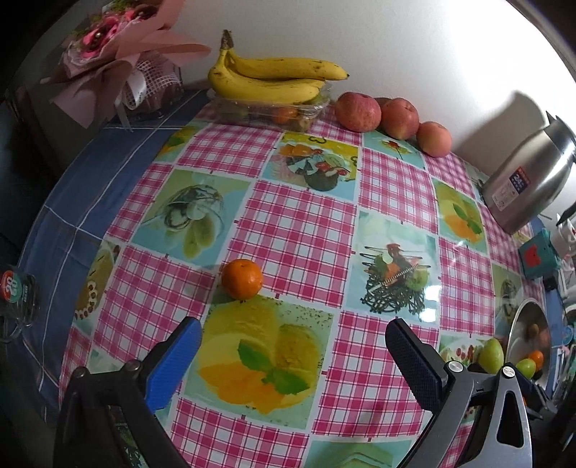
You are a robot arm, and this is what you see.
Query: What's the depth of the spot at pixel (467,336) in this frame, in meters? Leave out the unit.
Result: 0.196
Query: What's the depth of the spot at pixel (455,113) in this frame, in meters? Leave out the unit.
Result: 0.277
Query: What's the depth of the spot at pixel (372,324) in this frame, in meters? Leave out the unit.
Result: 0.198
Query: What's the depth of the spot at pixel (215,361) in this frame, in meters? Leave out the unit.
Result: 0.171
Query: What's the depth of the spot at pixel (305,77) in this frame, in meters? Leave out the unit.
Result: 0.266
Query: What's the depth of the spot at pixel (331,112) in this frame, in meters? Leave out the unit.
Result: 0.344
